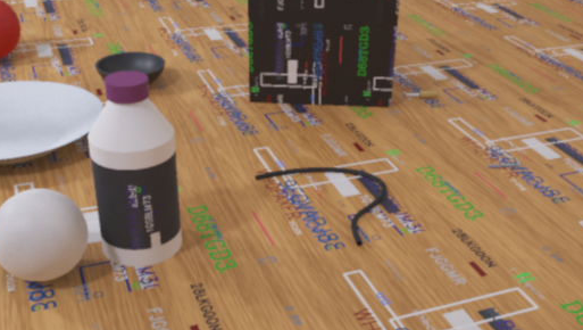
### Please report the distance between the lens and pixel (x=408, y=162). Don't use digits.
seventy-five centimetres

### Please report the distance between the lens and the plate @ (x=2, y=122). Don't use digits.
eighty-one centimetres

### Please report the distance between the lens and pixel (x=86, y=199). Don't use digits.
sixty-eight centimetres

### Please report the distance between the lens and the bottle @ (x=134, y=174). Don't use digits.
fifty-five centimetres

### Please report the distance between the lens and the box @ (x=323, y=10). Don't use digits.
eighty-two centimetres

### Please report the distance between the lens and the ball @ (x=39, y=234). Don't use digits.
fifty-four centimetres

